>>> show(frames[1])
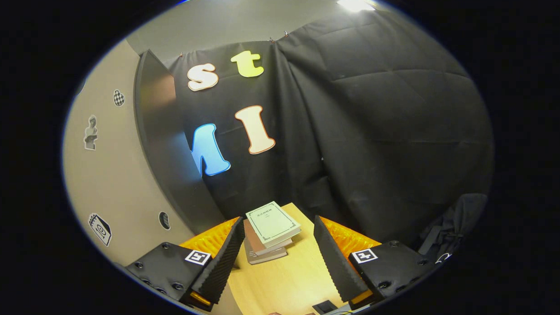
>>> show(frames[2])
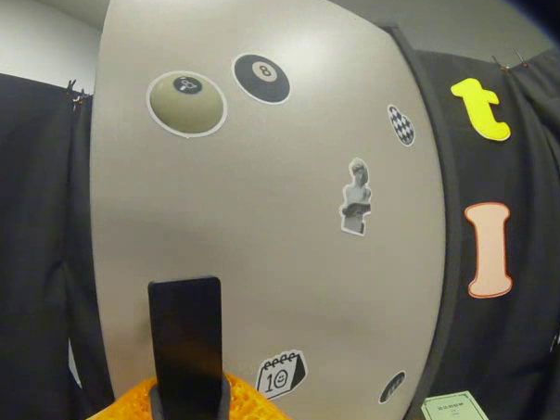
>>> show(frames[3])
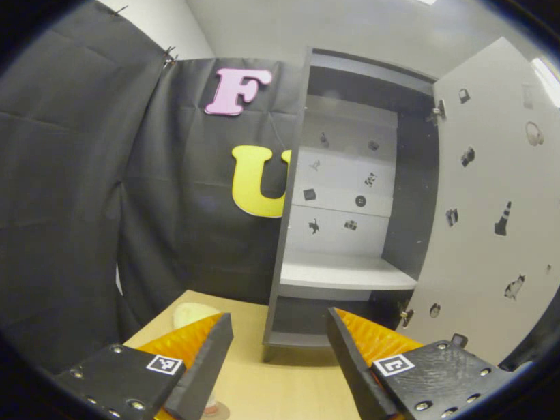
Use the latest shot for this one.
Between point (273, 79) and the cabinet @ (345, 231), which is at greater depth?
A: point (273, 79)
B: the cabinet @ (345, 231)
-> A
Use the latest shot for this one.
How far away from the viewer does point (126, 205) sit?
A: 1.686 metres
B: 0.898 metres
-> B
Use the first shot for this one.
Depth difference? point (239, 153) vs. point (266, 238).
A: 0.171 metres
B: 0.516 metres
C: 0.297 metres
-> C
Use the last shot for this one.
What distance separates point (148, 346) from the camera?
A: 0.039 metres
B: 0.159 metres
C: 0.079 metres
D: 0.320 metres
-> C
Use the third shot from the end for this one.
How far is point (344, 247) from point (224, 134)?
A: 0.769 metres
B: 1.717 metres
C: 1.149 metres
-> A
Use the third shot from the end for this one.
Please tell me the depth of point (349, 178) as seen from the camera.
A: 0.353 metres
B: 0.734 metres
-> B
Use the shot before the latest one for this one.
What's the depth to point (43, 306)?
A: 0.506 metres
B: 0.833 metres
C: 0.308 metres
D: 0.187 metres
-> B
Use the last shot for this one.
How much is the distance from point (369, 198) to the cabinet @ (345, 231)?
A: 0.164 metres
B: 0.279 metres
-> A
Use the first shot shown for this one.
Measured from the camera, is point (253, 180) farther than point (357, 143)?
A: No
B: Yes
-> B
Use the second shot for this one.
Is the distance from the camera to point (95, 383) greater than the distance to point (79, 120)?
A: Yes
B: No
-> B
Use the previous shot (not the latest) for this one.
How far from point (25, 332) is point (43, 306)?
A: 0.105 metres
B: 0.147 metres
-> B
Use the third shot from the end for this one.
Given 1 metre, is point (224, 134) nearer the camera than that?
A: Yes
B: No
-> A
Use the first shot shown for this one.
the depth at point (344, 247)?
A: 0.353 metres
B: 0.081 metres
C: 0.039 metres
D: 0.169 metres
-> B
